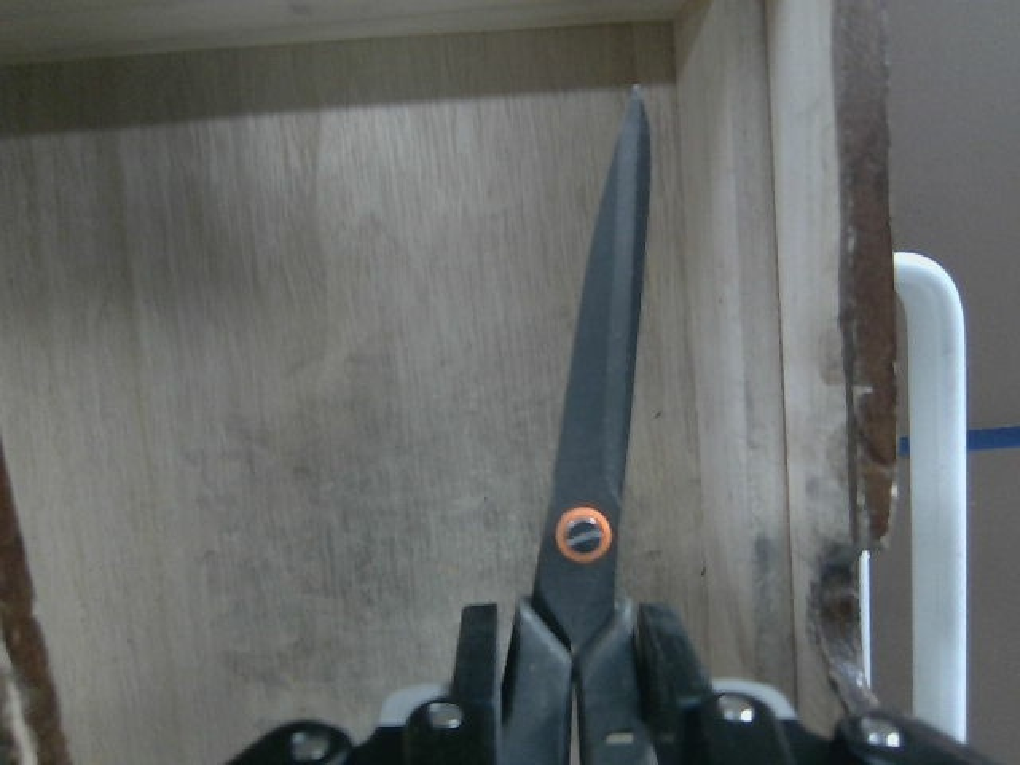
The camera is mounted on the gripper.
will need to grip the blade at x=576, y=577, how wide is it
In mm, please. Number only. 12
